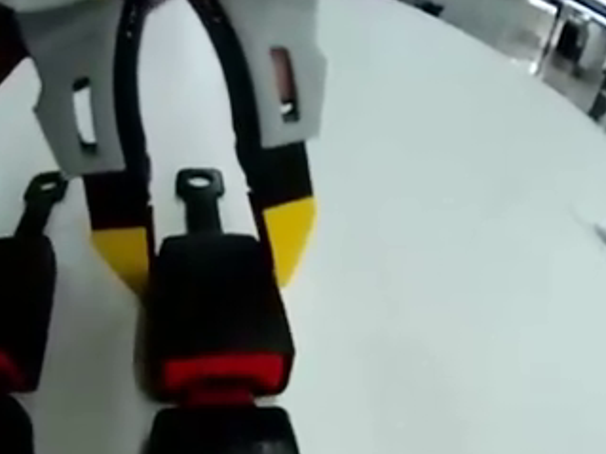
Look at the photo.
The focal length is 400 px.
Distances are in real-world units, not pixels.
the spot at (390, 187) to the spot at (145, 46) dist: 378mm
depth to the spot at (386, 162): 312mm
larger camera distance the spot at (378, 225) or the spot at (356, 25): The spot at (356, 25)
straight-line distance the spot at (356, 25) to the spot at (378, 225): 668mm
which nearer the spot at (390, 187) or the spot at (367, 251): The spot at (367, 251)
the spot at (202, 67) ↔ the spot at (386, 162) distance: 234mm
